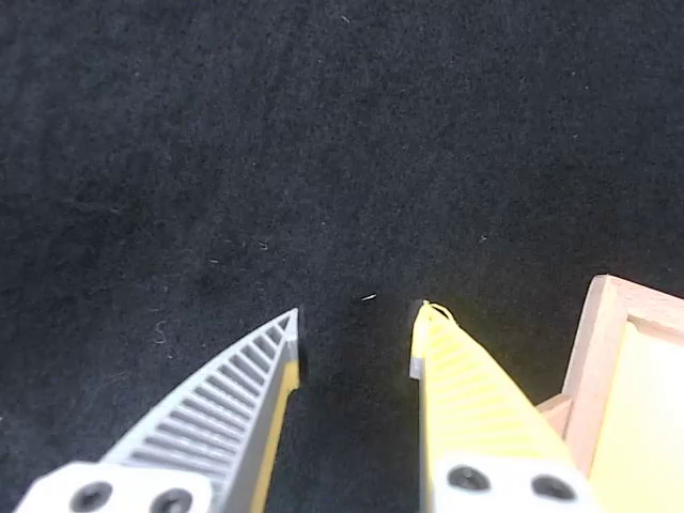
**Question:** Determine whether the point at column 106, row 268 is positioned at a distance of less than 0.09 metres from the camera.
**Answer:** No.

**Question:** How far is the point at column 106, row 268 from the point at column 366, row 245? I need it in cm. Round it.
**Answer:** Best guess: 7 centimetres.

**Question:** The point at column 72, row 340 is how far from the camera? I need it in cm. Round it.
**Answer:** It's 14 centimetres away.

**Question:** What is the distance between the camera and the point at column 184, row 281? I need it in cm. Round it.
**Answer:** 14 centimetres from the camera.

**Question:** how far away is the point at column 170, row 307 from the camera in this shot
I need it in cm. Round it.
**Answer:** About 14 centimetres from the camera.

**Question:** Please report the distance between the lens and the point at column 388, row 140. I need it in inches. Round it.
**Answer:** Its depth is about 6 inches.

